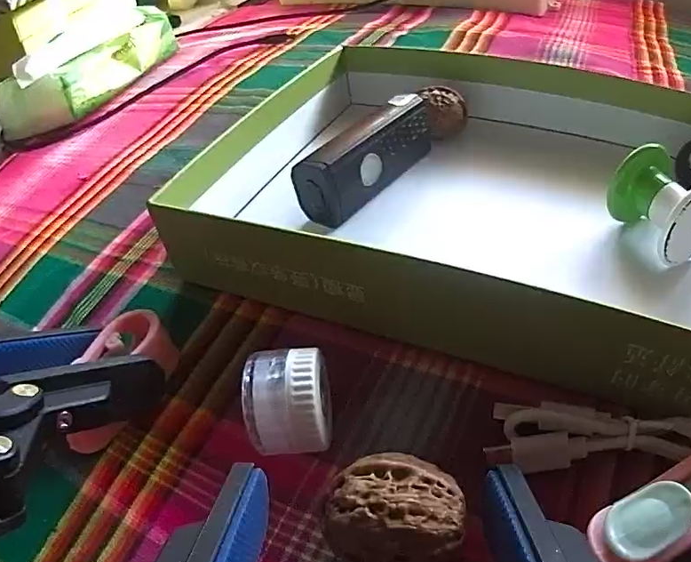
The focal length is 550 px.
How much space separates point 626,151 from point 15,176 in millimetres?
356

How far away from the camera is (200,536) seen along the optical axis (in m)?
0.086

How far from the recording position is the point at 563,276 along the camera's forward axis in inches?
6.78

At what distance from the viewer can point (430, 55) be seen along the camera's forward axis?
0.798 ft

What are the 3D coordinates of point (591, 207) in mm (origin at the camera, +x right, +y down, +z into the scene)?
(95, -30, 196)

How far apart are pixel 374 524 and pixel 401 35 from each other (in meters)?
0.350

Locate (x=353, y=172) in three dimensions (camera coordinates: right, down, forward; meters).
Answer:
(0.003, -0.040, 0.200)

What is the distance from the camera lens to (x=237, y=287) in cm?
18.2

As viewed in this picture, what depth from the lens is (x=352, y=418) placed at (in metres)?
0.148

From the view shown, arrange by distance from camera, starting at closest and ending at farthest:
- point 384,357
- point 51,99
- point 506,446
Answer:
point 506,446, point 384,357, point 51,99

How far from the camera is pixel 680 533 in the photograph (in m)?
0.089

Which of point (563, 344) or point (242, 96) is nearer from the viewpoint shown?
point (563, 344)

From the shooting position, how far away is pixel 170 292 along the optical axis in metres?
0.198

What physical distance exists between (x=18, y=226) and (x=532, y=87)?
0.892 ft

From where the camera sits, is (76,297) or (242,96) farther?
(242,96)

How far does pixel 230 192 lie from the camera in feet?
0.694

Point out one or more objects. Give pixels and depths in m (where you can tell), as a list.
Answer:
- green-and-white spool (668, 197): 0.158 m
- coiled white cable (597, 433)
- brown walnut (397, 513): 0.100 m
- pink clip (139, 335): 0.166 m
- pink-and-mint case (668, 517): 0.091 m
- green-walled box (464, 322): 0.141 m

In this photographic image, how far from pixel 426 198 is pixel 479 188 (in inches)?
0.86
